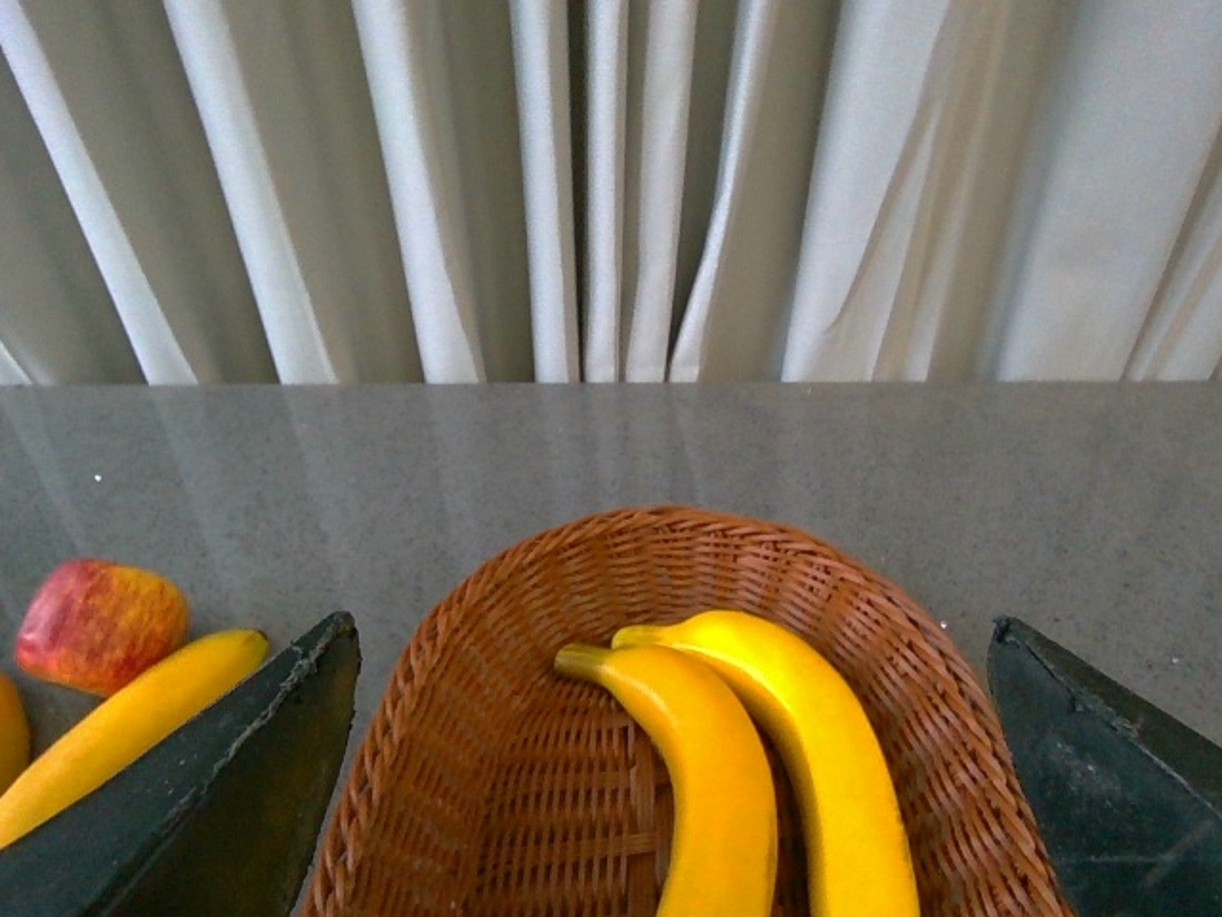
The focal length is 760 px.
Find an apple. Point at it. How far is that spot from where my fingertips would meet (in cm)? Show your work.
Where the fingertips would meet: at (670, 638), depth ≈ 10.0 cm
Apple: at (104, 619), depth ≈ 35.6 cm
Forward = object depth - fingertip depth = 35.6 - 10.0 = 25.6 cm
Right of the fingertips ≈ -24.7 cm
Down from the fingertips ≈ 5.0 cm
Distance = √(forward² + right² + down²) = √(25.6² + (-24.7)² + 5.0²) = 35.9 cm
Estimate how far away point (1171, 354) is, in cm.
63.4
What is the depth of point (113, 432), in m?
0.607
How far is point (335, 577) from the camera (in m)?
0.461
